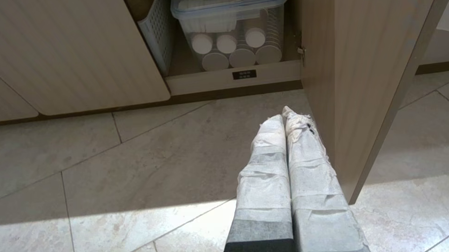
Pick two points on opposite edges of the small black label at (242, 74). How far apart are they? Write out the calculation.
Actual size ≈ 7.1 cm
Edges: (232, 76), (256, 73)
Size in the image = √((256 - 232)² + (76 - 73)²) = 24 px
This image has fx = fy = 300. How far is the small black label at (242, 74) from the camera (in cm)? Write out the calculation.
Depth = focal length × actual size / size in the image = 300 × 7.1 / 24 = 88.8 cm
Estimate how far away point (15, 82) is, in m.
0.801
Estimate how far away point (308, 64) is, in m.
0.757
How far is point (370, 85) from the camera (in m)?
0.415
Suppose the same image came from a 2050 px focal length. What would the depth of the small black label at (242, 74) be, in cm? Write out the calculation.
Depth = focal length × actual size / size in the image = 2050 × 7.1 / 24 = 606.5 cm
